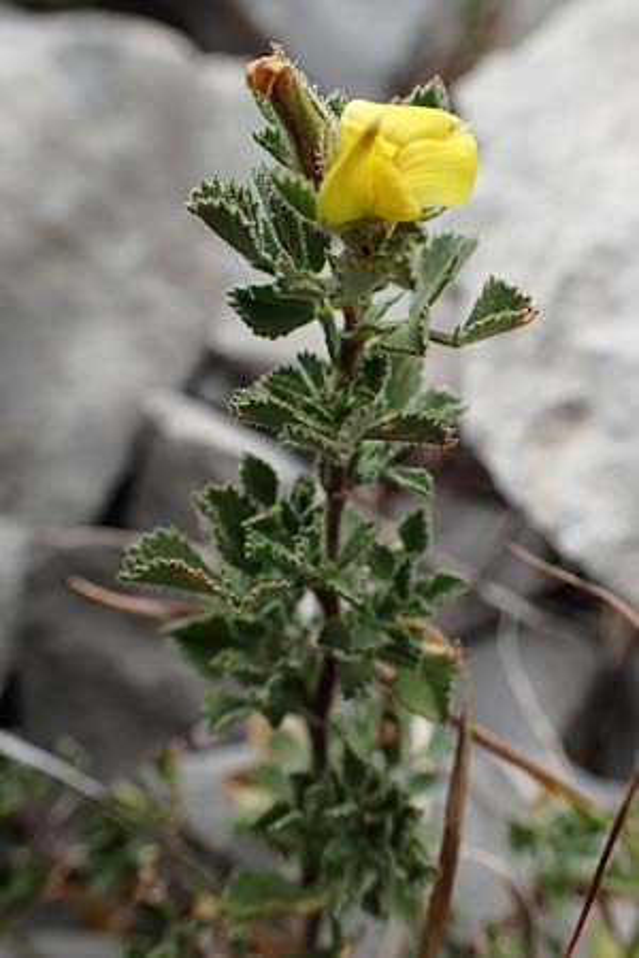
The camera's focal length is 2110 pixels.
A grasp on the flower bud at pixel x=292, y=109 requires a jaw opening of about 0.4 cm.
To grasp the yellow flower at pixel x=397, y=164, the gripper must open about 1.0 cm.
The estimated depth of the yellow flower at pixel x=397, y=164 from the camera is 18.1 cm.
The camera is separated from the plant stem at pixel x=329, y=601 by 21.8 cm.
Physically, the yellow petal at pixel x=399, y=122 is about 1.0 cm in length.
